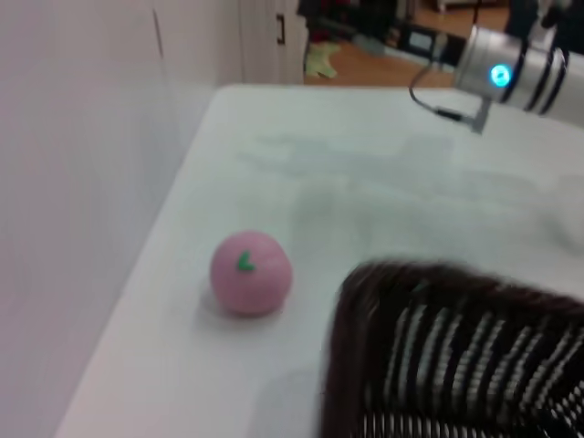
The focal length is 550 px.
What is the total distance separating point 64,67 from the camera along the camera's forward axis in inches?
14.22

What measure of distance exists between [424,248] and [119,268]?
287 millimetres

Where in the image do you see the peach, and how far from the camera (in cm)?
(252, 271), 44.2 cm

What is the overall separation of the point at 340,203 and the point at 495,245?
161 mm

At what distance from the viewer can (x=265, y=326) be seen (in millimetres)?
467

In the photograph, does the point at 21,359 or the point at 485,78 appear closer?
the point at 21,359

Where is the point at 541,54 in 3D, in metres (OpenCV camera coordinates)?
(0.216, -0.141, 0.474)

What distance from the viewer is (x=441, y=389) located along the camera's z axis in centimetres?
39.7

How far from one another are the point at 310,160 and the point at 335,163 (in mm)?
31

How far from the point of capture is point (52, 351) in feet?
1.22

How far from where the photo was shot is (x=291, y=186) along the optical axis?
62.9cm

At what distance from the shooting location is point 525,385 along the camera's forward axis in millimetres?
396

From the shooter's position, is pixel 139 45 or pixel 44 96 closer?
pixel 44 96

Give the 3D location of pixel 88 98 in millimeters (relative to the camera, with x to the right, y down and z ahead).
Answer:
(-141, -88, 399)

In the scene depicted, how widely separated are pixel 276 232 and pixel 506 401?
10.32 inches

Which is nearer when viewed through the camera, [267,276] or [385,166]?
[267,276]

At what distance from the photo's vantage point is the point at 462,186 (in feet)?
2.06

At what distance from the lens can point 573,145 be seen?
706mm

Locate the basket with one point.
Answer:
(365,300)
